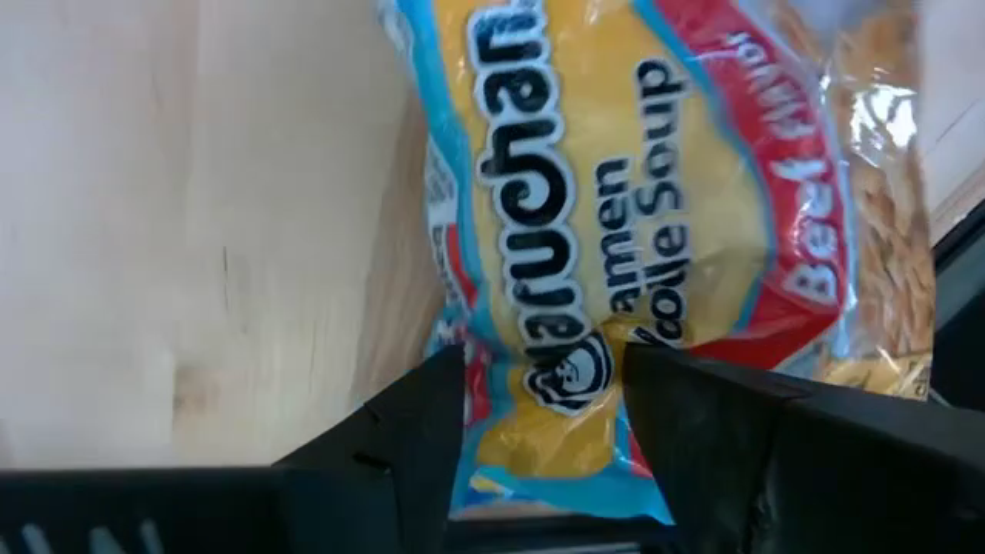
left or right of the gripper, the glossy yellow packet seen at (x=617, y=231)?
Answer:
right
